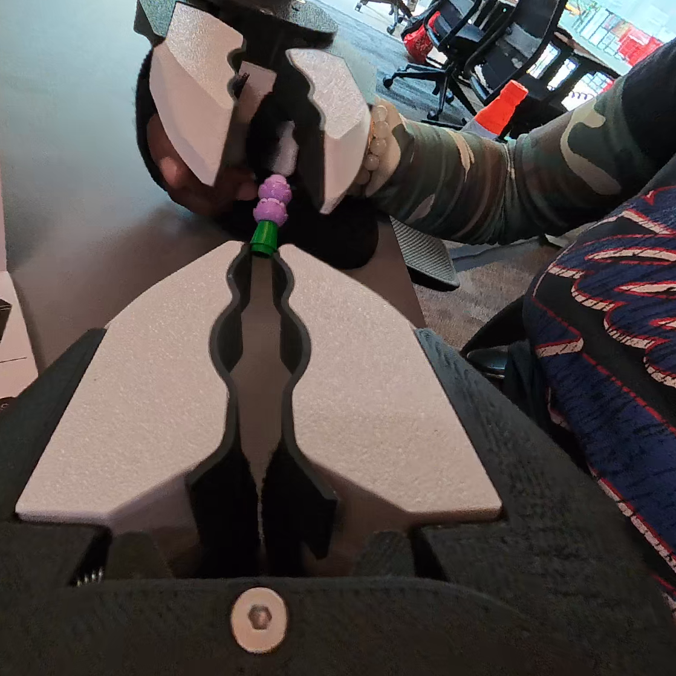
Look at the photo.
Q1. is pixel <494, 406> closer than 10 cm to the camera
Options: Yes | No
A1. Yes

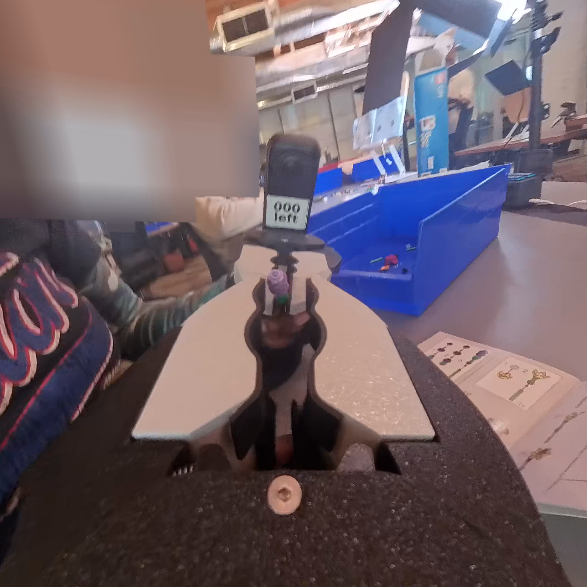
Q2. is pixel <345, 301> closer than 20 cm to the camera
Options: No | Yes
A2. Yes

